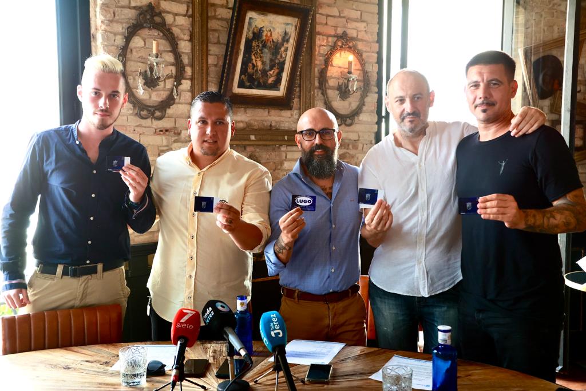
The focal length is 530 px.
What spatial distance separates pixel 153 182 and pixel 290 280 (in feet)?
3.11

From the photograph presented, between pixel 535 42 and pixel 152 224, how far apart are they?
392 cm

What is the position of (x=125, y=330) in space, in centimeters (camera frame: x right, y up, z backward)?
(-127, -102, -397)

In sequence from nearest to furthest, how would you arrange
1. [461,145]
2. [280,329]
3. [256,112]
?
1. [280,329]
2. [461,145]
3. [256,112]

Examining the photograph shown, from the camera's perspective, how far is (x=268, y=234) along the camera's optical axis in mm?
2746

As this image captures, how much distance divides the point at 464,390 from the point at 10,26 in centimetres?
359

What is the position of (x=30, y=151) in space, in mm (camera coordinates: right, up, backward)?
(-1399, 232, -2803)

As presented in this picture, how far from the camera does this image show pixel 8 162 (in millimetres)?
3689

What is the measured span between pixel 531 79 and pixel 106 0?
3680 millimetres

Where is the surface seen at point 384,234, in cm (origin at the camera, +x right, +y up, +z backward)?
(47, -20, -269)

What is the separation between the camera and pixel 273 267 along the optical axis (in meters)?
2.76

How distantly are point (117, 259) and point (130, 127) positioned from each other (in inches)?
51.7

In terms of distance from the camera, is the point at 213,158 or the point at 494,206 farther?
the point at 213,158

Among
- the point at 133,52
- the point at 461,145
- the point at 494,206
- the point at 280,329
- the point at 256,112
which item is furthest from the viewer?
the point at 256,112

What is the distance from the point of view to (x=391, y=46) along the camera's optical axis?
533 centimetres

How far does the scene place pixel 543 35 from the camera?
4758 mm

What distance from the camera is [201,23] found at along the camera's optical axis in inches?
164

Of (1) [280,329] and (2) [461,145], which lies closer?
(1) [280,329]

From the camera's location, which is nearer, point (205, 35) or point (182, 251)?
point (182, 251)

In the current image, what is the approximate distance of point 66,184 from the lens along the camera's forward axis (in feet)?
9.07

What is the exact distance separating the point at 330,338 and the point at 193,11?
2757 mm

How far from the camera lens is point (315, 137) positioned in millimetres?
2855

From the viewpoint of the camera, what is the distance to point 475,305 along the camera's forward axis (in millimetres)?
2508
